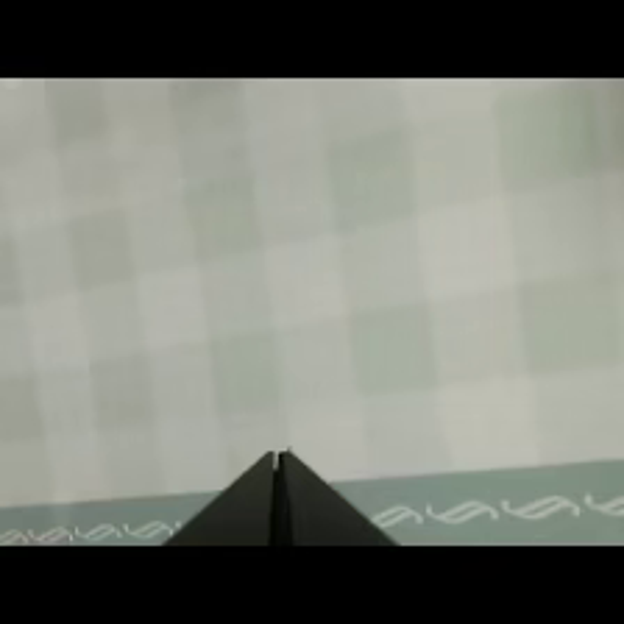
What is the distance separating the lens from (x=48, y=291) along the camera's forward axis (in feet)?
1.282

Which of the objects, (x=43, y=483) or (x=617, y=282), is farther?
(x=43, y=483)

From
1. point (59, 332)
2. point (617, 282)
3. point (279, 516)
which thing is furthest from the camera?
point (59, 332)

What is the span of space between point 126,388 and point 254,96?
0.179 meters

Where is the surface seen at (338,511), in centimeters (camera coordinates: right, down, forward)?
(1.6, 3.8, 14.8)

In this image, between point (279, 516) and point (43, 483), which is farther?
point (43, 483)

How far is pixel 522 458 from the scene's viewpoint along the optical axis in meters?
0.300

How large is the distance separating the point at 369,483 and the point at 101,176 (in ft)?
0.751

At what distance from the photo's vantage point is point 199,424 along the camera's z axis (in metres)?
0.361

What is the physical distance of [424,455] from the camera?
31.5 cm

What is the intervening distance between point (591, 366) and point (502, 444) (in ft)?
0.173

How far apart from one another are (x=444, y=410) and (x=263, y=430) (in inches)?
3.80

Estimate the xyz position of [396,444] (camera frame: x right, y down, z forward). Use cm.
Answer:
(6.3, 4.9, 32.0)

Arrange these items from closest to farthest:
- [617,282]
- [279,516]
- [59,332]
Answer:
[279,516] → [617,282] → [59,332]

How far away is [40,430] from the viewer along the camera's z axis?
0.400m

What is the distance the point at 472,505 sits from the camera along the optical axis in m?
0.309

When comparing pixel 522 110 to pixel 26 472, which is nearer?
pixel 522 110

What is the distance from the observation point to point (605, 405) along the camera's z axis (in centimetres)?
28.4

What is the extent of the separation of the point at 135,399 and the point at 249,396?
0.073m

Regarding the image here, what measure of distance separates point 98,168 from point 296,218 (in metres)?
0.125

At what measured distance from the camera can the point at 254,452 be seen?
0.350 metres

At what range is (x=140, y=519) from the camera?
0.379 m

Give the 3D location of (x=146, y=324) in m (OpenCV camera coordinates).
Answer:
(-0.072, -0.013, 0.369)
